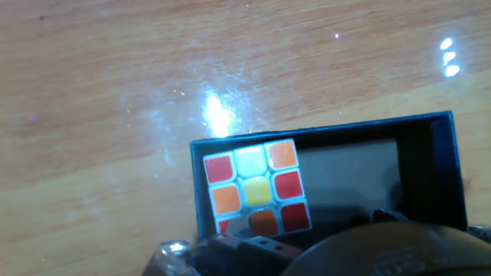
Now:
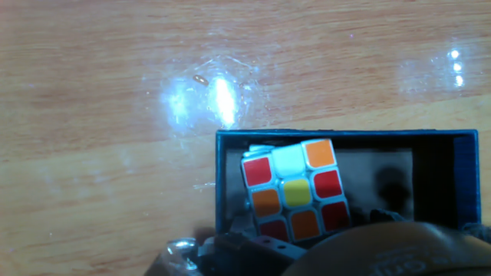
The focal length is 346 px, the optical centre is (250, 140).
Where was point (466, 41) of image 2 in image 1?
[438, 25]
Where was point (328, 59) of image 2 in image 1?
[303, 58]
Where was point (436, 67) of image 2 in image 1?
[411, 54]
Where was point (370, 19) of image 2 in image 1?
[340, 15]
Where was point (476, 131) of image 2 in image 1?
[450, 112]
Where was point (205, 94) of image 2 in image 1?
[185, 106]
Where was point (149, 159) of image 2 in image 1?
[135, 176]
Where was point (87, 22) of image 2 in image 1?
[63, 49]
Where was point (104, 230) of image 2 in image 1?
[97, 251]
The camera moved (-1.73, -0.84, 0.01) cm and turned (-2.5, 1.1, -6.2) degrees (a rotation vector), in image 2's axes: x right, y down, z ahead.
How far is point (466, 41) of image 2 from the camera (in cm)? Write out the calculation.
Same point in image 1: (438, 25)
Lens distortion: small
With the camera's turn undone = (438, 25) rotated by (2.5, -1.1, 6.2) degrees = (444, 30)
Disparity in x = 444 - 466 = -22 px
Pixels from centre = 444 - 250 = 194 px
Depth = (focal length · move right - pixels from centre · move ahead) / disparity = (346 · (-1.73) - 194 · 0.01) / (-22) = (-598.58 - 1.94) / (-22) = -600.52 / (-22) = 27.3 cm
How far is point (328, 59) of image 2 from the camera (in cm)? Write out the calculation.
Same point in image 1: (303, 58)
Lens distortion: small
With the camera's turn undone = (303, 58) rotated by (2.5, -1.1, 6.2) degrees = (306, 48)
Disparity in x = 306 - 328 = -22 px
Pixels from centre = 306 - 250 = 56 px
Depth = (focal length · move right - pixels from centre · move ahead) / disparity = (346 · (-1.73) - 56 · 0.01) / (-22) = (-598.58 - 0.56) / (-22) = -599.14 / (-22) = 27.2 cm
